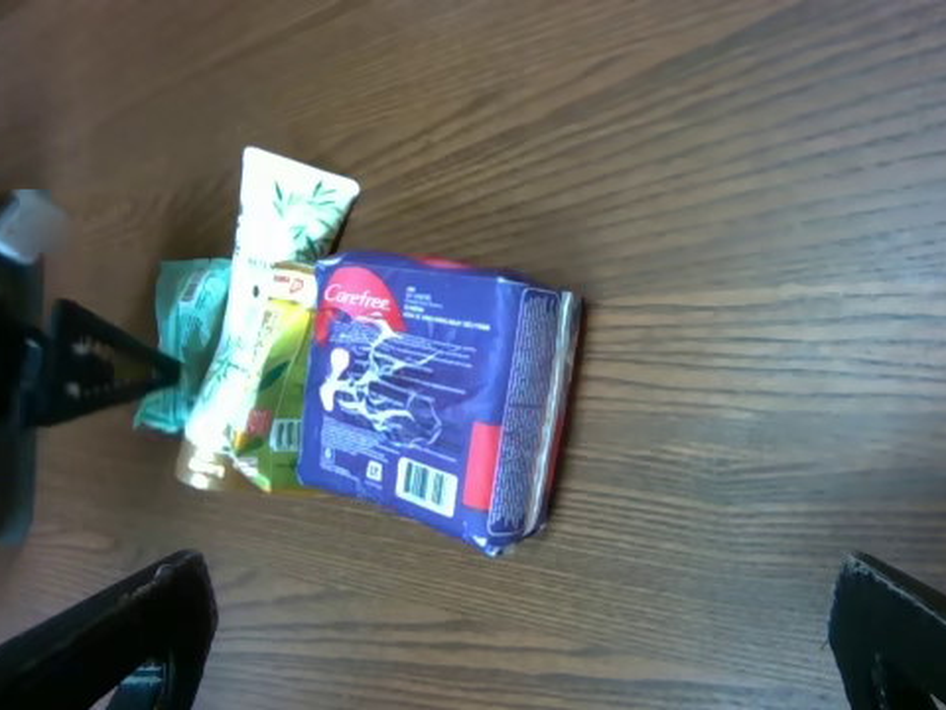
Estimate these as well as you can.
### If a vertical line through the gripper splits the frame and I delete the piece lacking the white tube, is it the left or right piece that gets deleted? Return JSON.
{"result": "right"}

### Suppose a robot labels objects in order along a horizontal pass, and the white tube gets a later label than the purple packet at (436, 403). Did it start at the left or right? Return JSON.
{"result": "right"}

